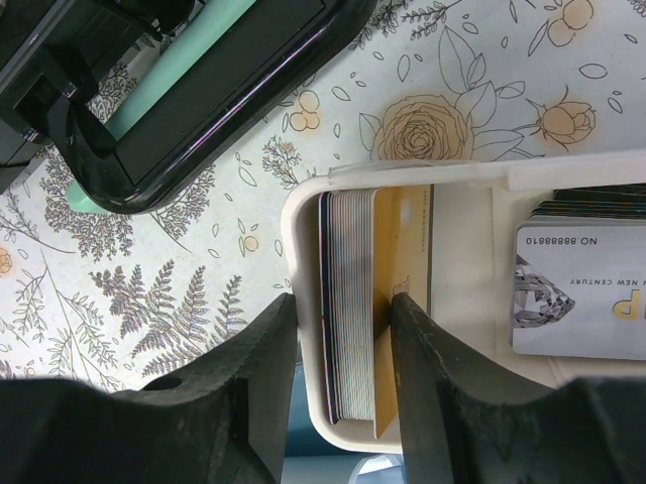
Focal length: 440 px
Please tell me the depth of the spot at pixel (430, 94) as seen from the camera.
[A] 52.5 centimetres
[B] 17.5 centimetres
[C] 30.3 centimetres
[B]
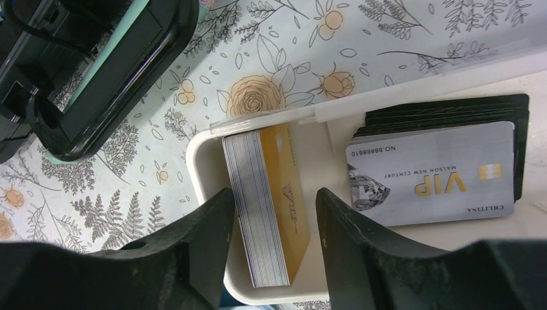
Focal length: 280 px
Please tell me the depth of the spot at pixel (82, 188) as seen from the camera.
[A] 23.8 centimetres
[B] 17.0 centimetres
[A]
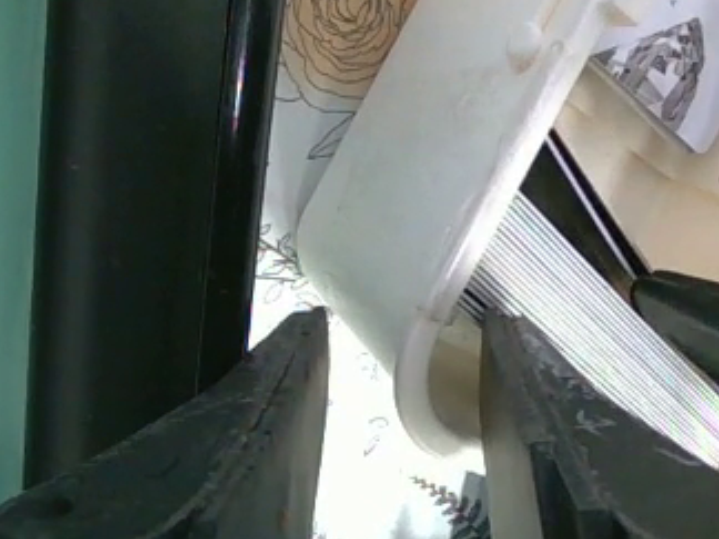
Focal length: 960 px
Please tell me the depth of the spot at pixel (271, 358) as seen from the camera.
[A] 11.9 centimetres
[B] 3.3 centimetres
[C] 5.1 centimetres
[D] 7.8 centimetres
[A]
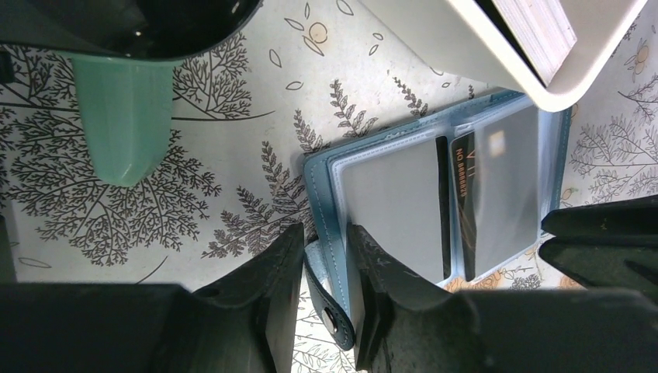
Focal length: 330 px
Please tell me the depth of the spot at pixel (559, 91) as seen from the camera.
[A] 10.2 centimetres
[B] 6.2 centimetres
[A]
